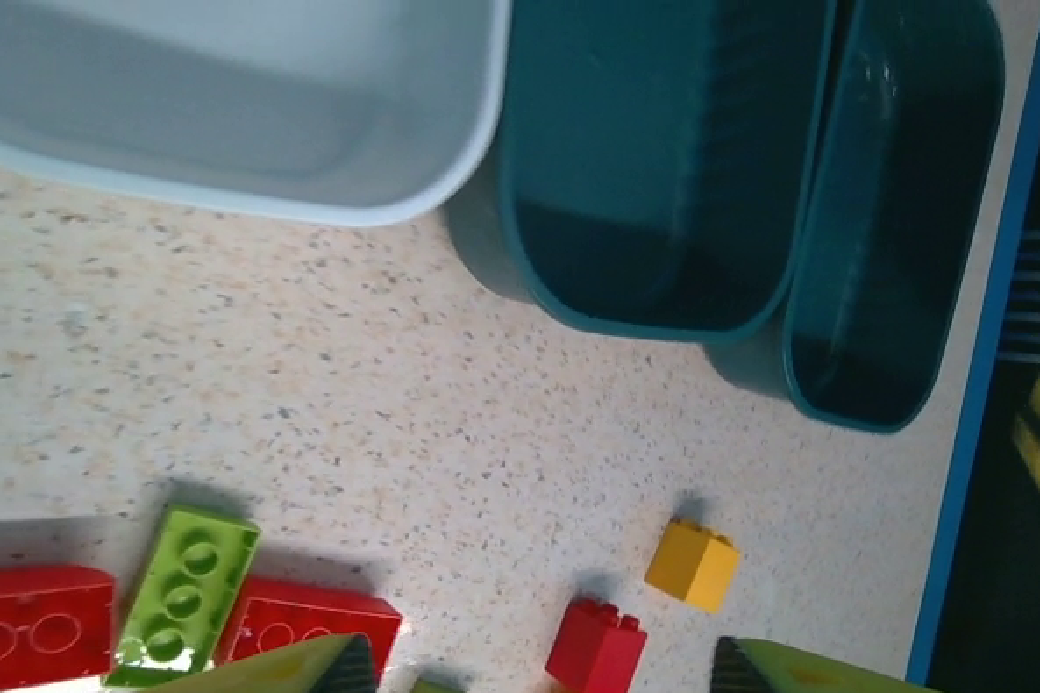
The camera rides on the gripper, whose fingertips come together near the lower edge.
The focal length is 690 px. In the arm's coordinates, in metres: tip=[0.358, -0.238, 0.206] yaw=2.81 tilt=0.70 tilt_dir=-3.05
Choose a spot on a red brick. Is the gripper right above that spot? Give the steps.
Red brick: pixel (595, 650)
Spot straight below the gripper: (217, 429)
Error right in the image: about 0.157 m
Error up in the image: about -0.129 m
Image right, in the arm's axes = (cos(yaw), sin(yaw)) = (cos(2.81), sin(2.81)) = (-0.946, 0.326)
Image up, in the arm's axes = (-sin(yaw), cos(yaw)) = (-0.326, -0.946)
Move = error right * image right + error up * image up = 0.157 * (-0.946, 0.326) + (-0.129) * (-0.326, -0.946) = (-0.106, 0.173) m
New position = tip + move = (0.358, -0.238) + (-0.106, 0.173) = (0.252, -0.065) m
Length of the move = sqrt((-0.106)^2 + 0.173^2) = 0.203 m
Lined up (within 0.02 m)? 0.203 >= 0.02, so no
